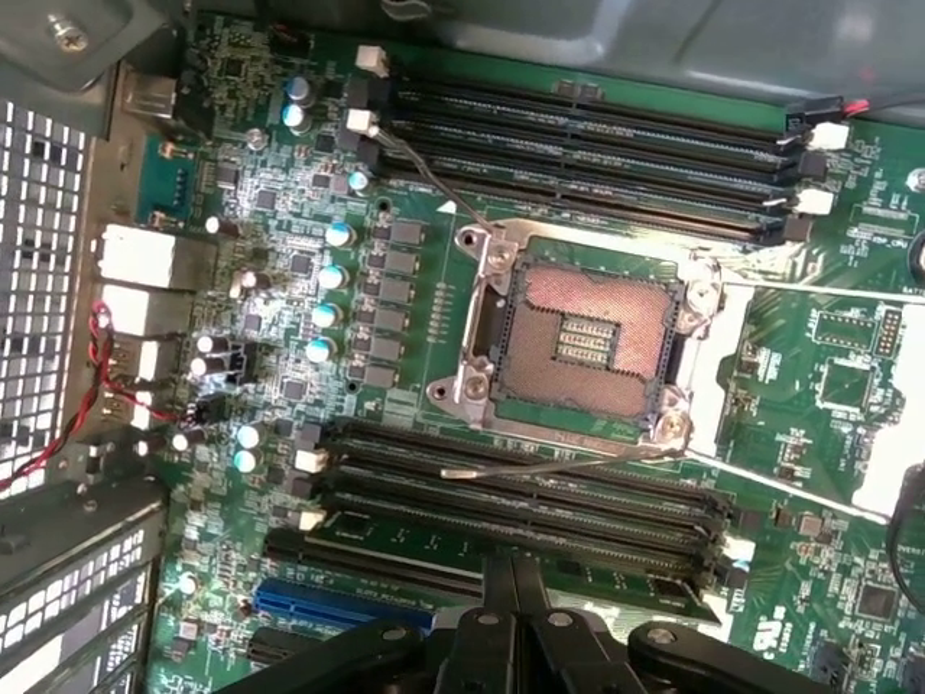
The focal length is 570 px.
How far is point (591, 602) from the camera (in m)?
0.180
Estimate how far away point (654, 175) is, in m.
0.194
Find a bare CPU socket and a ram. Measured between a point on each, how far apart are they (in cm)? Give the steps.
Bare CPU socket: at (586, 340), depth: about 20.2 cm
Ram: at (651, 590), depth: about 19.1 cm
Gap in the image plane: about 8.7 cm
Depth gap = 20.2 - 19.1 = 1.1 cm
Straight-line distance = sqrt(gap in the image plane^2 + depth gap^2) = sqrt(8.7^2 + 1.1^2) = 8.8 cm
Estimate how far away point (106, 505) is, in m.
0.198
